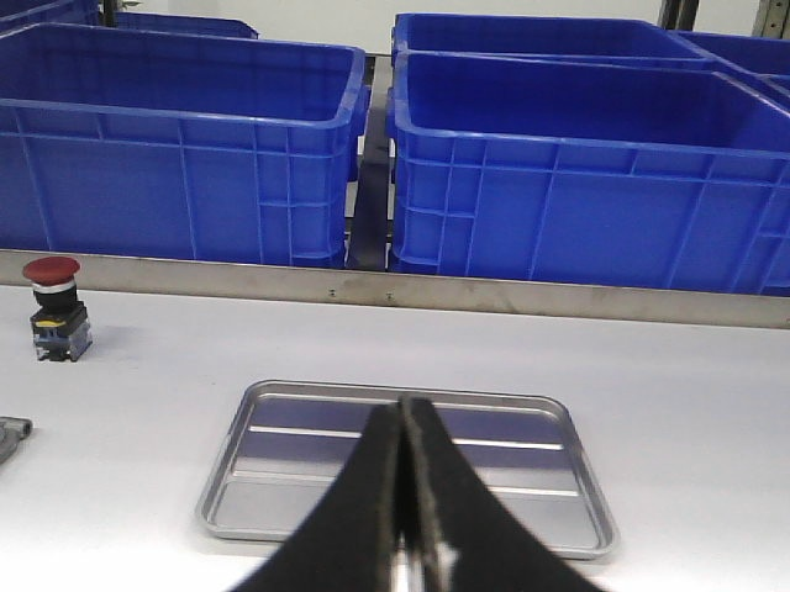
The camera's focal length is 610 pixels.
The silver-grey metal tray at 294,431 is located 32 centimetres from the end effector's fingertips.
To be level with the red-capped push button at 51,270, the gripper must still advance 33 centimetres.
